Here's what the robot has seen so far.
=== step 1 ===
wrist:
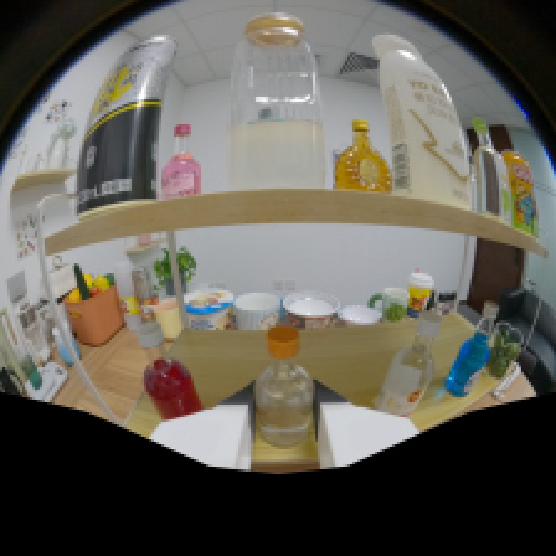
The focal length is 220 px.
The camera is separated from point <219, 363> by 9.2 in.
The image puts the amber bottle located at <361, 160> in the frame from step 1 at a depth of 6.9 in.
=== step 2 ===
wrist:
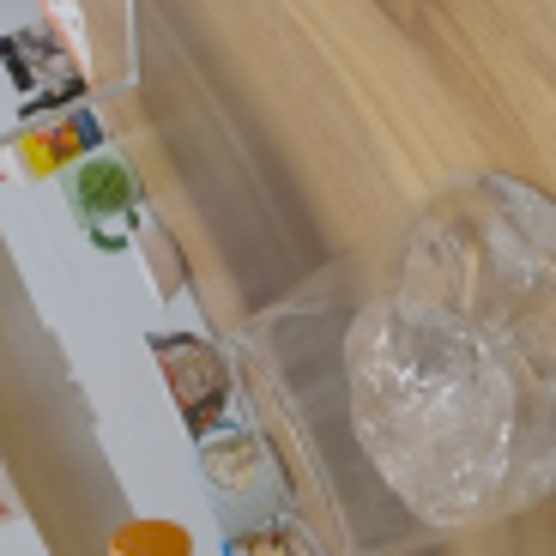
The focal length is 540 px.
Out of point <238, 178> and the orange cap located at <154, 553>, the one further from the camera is point <238, 178>.
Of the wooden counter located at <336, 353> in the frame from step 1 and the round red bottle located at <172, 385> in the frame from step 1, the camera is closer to the round red bottle.
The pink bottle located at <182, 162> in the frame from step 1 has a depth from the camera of 6.8 in.
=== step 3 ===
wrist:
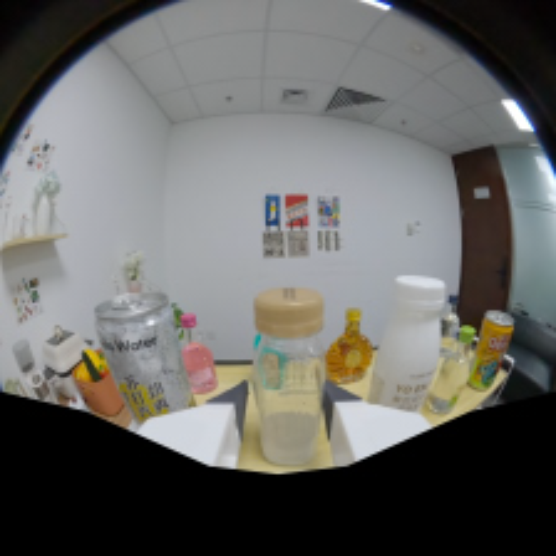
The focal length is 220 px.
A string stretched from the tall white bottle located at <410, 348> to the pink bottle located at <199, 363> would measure 8.3 in.
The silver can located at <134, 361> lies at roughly 3.6 in from the camera.
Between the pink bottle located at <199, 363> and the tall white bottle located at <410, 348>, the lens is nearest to the tall white bottle.
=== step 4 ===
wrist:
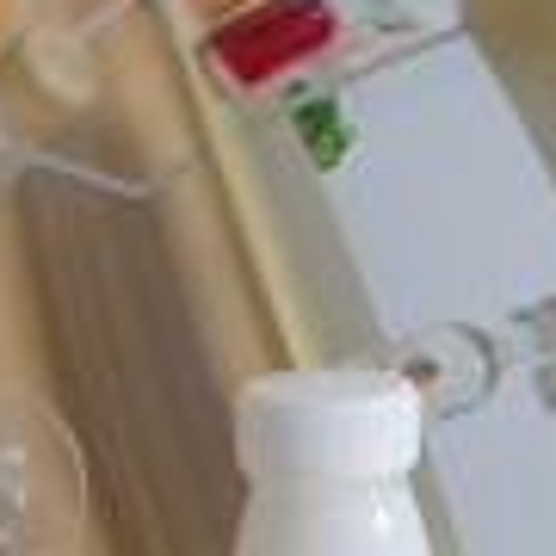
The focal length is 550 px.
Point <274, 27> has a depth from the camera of 9.6 in.
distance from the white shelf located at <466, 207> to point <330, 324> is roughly 74.0 in
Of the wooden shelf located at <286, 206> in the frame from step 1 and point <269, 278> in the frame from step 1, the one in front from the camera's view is the wooden shelf located at <286, 206> in the frame from step 1.
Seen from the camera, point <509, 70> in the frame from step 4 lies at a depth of 12.5 in.
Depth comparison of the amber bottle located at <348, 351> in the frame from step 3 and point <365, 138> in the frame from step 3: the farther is point <365, 138> in the frame from step 3.
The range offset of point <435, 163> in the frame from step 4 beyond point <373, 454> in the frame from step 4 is 77.2 in.
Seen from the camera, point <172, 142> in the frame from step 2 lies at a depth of 16.0 in.
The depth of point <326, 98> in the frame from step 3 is 54.8 in.
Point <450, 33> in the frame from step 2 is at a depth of 4.5 in.
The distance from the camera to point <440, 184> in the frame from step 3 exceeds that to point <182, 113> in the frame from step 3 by 20.5 in.
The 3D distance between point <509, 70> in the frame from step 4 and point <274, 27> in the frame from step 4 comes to 6.6 in.
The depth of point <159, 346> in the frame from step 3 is 4.1 in.
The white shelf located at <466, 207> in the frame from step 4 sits 78.2 in from the camera.
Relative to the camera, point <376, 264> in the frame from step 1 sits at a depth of 79.0 in.
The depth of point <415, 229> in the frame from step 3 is 79.8 in.
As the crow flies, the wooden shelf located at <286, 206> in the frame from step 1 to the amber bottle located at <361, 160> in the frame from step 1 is 6.4 in.
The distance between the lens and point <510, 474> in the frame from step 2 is 3.7 in.
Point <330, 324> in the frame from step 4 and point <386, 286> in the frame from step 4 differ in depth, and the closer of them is point <330, 324> in the frame from step 4.
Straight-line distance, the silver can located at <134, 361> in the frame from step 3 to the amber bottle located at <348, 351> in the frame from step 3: 8.7 in.
